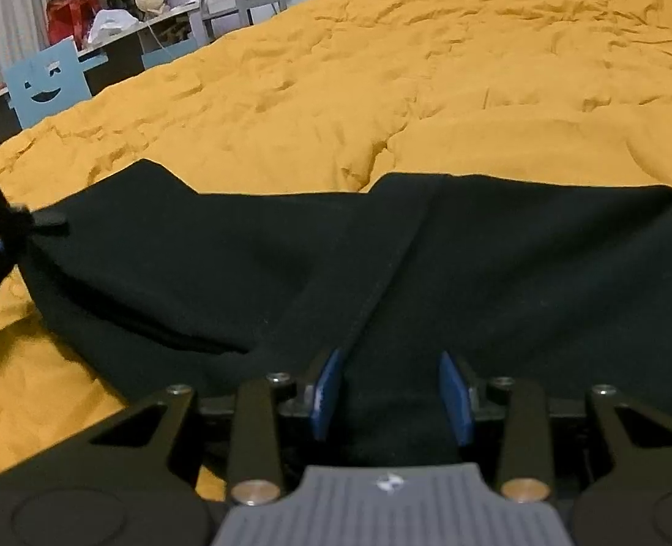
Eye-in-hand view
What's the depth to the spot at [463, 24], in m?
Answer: 0.884 m
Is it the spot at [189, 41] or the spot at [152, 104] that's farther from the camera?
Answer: The spot at [189, 41]
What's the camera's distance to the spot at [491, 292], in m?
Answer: 0.151 m
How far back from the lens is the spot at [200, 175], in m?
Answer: 0.392 m
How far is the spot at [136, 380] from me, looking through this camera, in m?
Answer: 0.168 m
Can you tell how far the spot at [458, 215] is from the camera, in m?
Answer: 0.178 m
